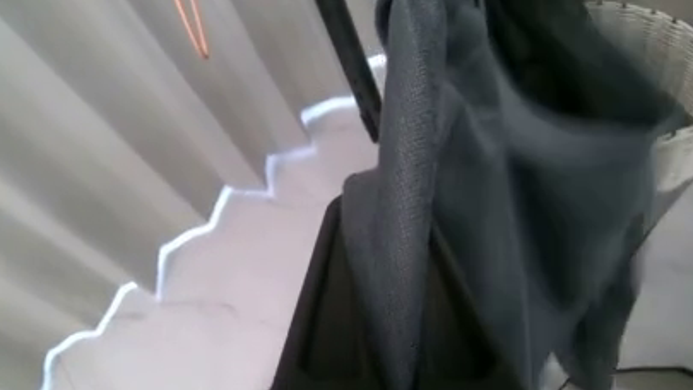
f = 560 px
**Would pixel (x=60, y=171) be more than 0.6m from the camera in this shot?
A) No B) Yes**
B) Yes

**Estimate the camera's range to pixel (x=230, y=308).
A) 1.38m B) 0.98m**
A) 1.38m

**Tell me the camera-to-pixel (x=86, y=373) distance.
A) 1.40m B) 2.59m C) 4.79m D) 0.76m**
A) 1.40m

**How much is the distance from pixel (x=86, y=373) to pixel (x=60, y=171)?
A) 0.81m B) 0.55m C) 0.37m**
B) 0.55m

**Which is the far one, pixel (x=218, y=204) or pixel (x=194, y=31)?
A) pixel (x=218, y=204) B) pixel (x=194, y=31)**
A) pixel (x=218, y=204)

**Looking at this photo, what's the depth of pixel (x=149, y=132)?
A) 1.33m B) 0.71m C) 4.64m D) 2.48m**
A) 1.33m

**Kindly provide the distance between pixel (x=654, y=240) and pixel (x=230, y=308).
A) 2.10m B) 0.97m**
B) 0.97m

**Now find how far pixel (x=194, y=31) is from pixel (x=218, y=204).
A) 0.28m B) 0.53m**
B) 0.53m

